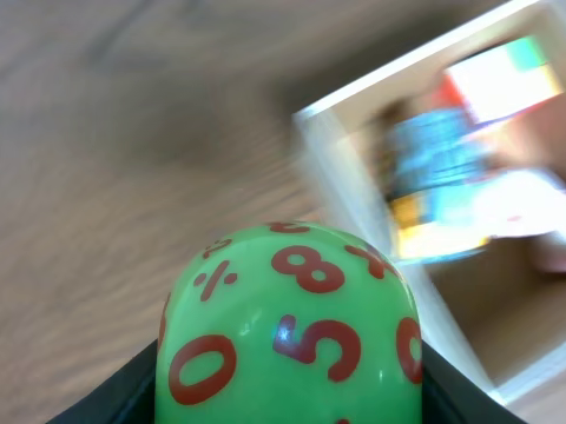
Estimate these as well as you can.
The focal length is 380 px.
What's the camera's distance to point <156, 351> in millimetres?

The camera is 80mm from point <156, 351>.

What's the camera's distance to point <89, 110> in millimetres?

The camera is 321mm from point <89, 110>.

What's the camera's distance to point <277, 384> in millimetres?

The camera is 61mm from point <277, 384>.

